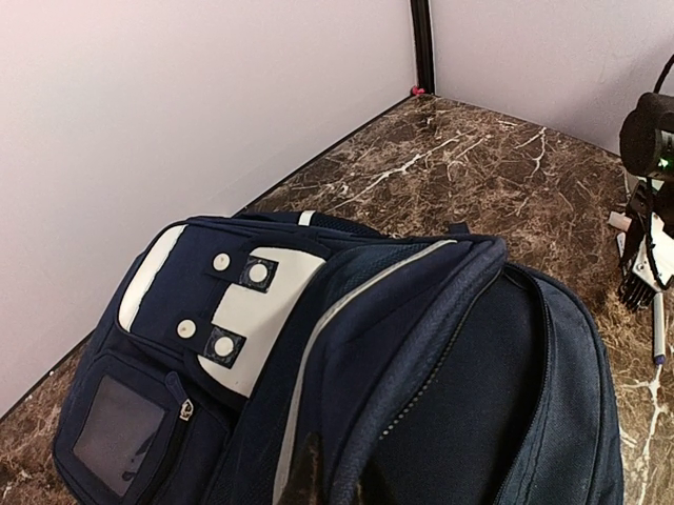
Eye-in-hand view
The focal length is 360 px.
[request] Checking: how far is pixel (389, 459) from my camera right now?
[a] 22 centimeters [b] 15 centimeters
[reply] [b]
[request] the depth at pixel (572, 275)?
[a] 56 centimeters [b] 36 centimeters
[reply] [b]
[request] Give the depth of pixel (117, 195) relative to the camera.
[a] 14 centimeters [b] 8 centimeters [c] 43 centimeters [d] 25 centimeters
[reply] [c]
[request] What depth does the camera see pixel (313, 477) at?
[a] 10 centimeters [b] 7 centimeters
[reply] [b]
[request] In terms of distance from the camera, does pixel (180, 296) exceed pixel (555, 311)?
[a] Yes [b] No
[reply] [a]
